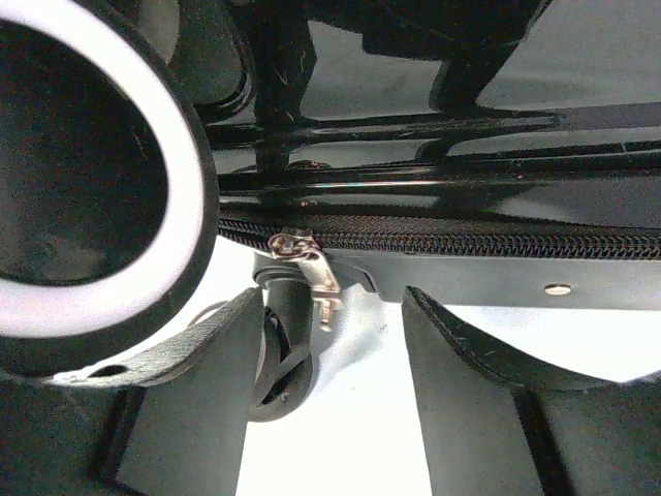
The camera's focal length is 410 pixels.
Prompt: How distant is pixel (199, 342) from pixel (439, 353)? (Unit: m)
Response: Just about 0.057 m.

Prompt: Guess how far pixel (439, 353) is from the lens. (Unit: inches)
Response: The depth is 3.9 in.

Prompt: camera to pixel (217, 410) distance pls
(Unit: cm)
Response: About 9.4 cm from the camera.

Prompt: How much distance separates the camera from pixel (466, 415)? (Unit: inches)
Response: Its depth is about 3.1 in.

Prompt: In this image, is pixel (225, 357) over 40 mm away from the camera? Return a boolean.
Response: true

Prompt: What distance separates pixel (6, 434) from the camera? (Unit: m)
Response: About 0.039 m.

